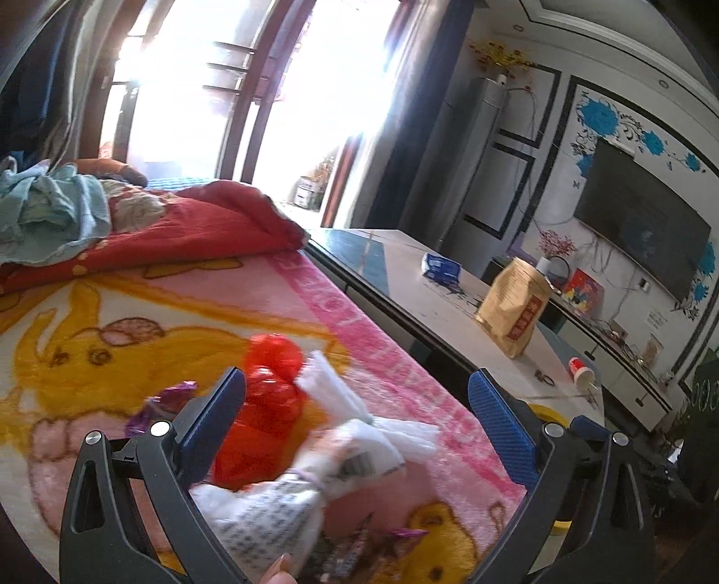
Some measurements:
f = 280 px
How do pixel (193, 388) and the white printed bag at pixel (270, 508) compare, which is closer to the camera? the white printed bag at pixel (270, 508)
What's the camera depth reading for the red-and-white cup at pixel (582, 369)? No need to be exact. approx. 680 millimetres
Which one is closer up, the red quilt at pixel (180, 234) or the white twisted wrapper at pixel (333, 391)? the white twisted wrapper
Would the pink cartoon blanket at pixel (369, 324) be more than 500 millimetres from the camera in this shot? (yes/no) no
